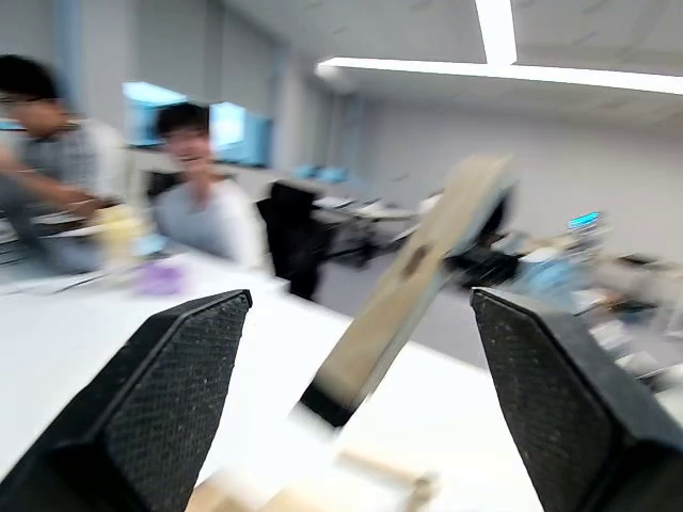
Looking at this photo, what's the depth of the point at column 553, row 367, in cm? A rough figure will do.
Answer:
6
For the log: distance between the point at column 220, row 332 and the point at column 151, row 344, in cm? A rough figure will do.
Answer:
2
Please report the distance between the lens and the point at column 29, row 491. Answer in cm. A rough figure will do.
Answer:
4
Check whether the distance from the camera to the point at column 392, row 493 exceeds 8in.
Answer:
Yes
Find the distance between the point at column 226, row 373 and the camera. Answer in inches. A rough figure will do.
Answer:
3
